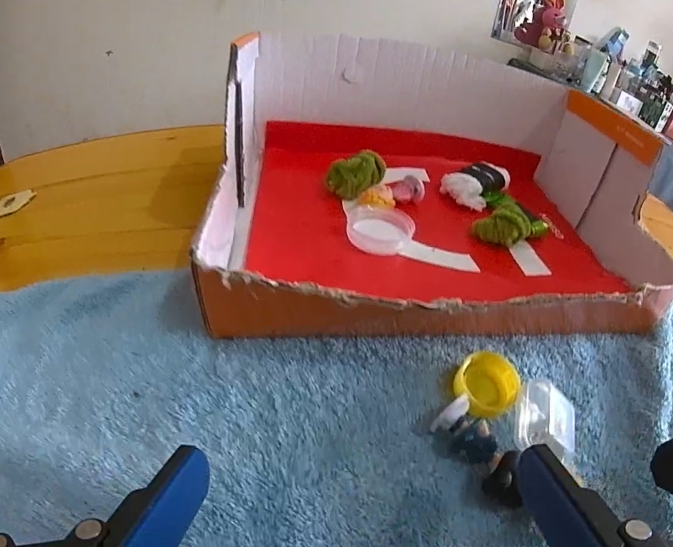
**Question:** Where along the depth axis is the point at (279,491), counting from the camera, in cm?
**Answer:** 12.1 cm

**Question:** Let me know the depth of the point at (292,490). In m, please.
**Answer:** 0.122 m

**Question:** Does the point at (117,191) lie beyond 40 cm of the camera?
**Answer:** Nope

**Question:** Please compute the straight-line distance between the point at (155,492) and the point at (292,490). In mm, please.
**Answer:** 60 mm

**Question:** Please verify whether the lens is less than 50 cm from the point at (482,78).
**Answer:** Yep

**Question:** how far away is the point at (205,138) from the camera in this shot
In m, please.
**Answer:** 0.359 m

